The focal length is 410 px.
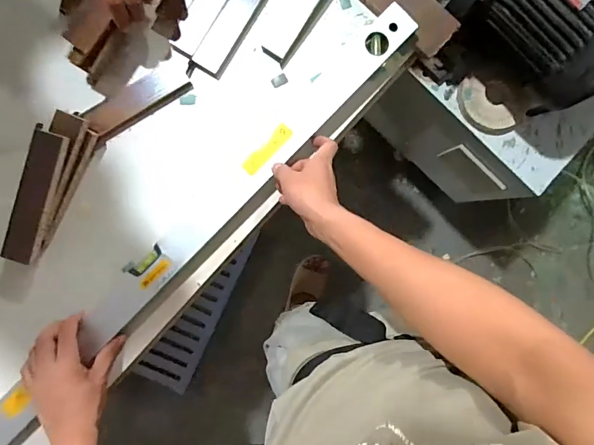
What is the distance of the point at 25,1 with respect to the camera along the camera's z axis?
573 millimetres

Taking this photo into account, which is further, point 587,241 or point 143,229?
point 587,241

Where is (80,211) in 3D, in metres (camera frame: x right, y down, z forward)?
(-0.303, -0.016, 0.593)

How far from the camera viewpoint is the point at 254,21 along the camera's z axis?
59.2cm

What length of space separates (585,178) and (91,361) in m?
1.566

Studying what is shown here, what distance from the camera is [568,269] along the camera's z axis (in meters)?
1.444

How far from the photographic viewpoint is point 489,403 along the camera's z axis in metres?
0.343

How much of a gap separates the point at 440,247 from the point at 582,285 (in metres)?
0.525

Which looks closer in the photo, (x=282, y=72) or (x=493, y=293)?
(x=493, y=293)

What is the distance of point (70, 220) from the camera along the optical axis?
1.947 feet

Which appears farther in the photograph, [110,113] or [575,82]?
[575,82]

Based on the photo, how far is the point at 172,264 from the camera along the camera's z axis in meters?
0.564

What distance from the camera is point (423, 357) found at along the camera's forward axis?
40.9 cm

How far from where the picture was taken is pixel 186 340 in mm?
1375

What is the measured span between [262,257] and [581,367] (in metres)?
1.197

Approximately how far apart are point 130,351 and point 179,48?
1.434 feet

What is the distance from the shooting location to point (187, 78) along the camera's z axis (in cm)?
59.0

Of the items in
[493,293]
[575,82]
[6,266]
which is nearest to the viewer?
[493,293]

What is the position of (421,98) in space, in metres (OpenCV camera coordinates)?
(0.341, -0.340, 1.102)

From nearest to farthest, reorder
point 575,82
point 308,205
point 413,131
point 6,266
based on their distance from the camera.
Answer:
point 308,205 < point 6,266 < point 575,82 < point 413,131

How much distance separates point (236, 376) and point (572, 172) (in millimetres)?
1400

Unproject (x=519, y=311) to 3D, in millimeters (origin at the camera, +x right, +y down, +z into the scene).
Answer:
(175, 70, 319)

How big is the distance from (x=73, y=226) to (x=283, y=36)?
402mm
